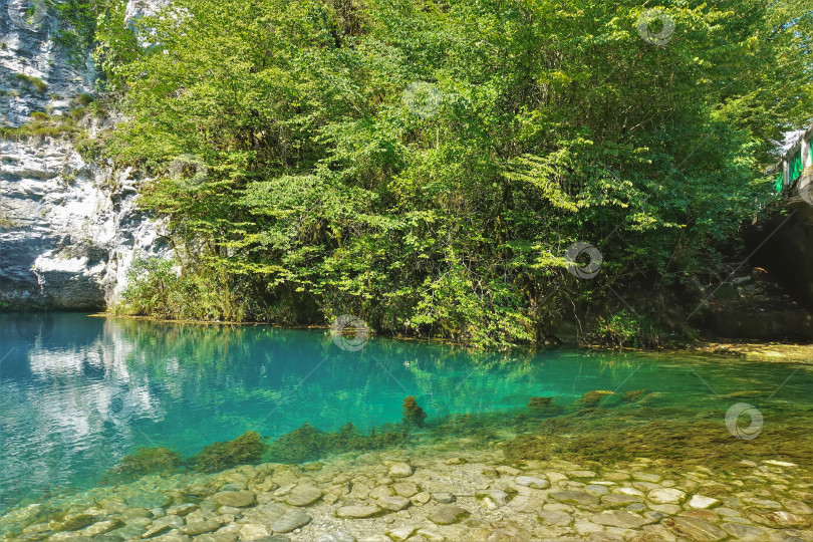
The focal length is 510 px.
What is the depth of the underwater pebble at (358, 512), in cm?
378.1
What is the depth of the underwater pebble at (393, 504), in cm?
391.2
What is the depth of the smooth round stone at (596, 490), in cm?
402.0
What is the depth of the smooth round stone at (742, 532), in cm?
327.1
